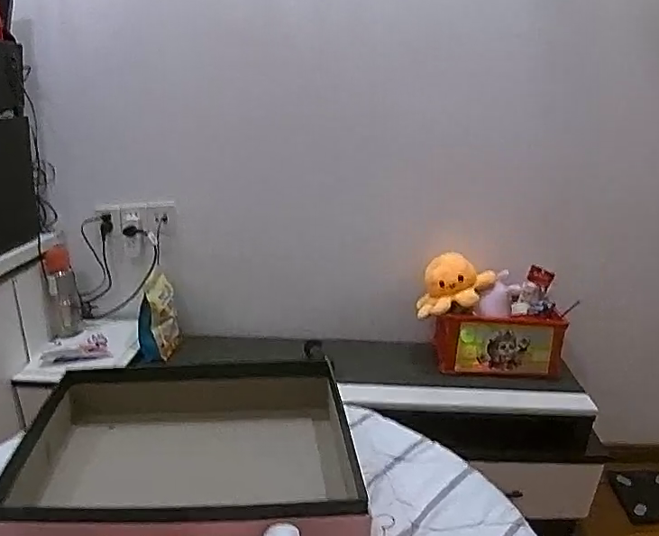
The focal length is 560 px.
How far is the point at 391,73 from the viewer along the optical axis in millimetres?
1415

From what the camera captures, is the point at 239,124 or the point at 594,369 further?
the point at 594,369

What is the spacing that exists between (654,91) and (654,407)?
100.9 cm

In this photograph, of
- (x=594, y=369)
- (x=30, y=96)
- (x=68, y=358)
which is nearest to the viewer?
(x=68, y=358)

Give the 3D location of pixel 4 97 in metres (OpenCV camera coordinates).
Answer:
(-0.847, -0.507, 1.270)

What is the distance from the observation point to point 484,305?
4.448ft

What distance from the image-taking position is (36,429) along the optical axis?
1.423 feet

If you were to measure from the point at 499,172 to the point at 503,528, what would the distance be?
1.22 m

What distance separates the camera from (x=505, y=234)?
59.31 inches

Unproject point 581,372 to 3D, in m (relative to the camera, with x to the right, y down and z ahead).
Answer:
(0.787, 0.290, 1.583)

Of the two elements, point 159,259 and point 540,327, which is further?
point 159,259

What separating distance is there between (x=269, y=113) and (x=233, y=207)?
27.9cm

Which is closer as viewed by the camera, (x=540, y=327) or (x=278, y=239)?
(x=540, y=327)

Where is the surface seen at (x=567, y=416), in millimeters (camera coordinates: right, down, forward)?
(576, 331, 1215)

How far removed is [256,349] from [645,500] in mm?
1279

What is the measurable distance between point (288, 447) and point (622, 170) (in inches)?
54.17

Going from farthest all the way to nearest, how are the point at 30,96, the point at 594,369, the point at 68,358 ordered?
the point at 594,369 > the point at 30,96 > the point at 68,358

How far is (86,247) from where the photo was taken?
1542mm

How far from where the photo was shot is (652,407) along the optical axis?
159.8cm

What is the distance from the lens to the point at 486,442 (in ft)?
4.13

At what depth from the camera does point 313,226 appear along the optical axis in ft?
5.00

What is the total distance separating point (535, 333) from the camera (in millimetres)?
1338

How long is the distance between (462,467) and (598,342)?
1.29 meters
